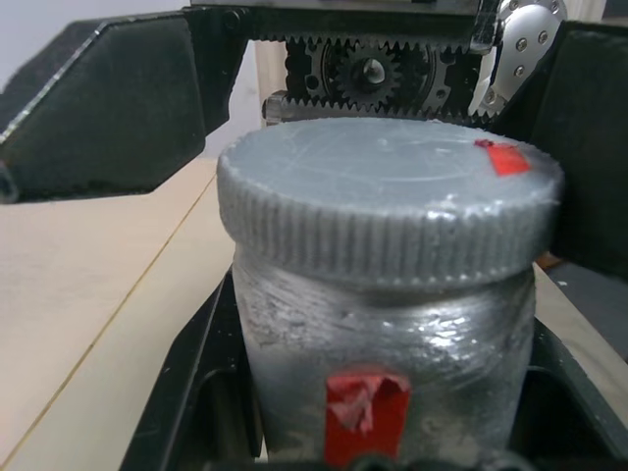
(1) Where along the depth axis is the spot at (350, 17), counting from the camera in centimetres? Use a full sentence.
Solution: The range from the camera to the spot at (350, 17) is 9 cm.
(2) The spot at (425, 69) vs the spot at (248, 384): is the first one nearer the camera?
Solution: no
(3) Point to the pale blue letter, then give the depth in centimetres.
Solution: I can't spot any pale blue letter.
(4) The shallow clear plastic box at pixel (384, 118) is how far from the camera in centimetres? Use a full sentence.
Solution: I can't answer that: there isn't a shallow clear plastic box in the photo.
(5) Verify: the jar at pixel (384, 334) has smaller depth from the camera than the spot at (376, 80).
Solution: yes
